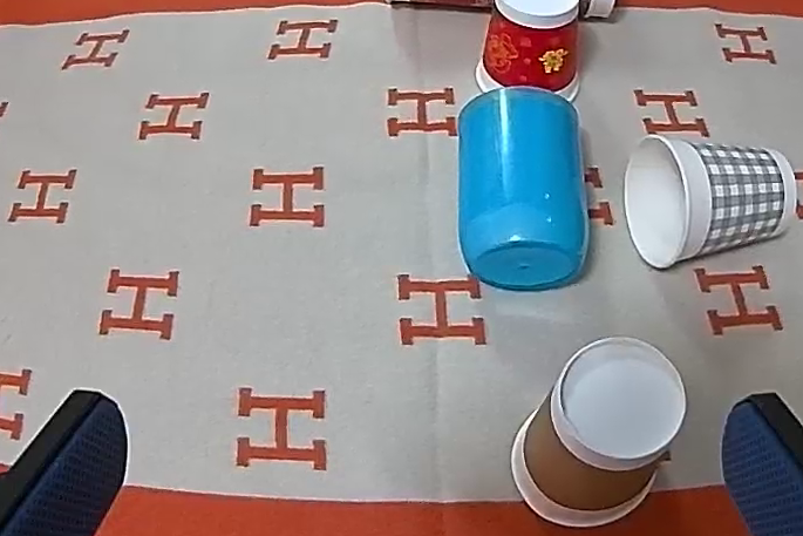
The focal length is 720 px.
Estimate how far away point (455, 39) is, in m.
0.571
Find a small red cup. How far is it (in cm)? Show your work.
Location: (535, 42)
Endpoints: (489, 23), (578, 33)
Span in pixels = √((578 - 489)² + (33 - 23)²) = 90 px
Actual span ≈ 6.2 cm
Distance = focal length · actual span / span in pixels = 720 · 6.2 / 90 = 49.6 cm
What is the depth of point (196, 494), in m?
0.354
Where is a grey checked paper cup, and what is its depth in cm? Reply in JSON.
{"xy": [714, 201], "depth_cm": 38.9}
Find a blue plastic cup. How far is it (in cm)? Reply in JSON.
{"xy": [521, 195], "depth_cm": 39.9}
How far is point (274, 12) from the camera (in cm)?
60.0
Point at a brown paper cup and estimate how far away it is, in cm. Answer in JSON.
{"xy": [597, 435], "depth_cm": 28.7}
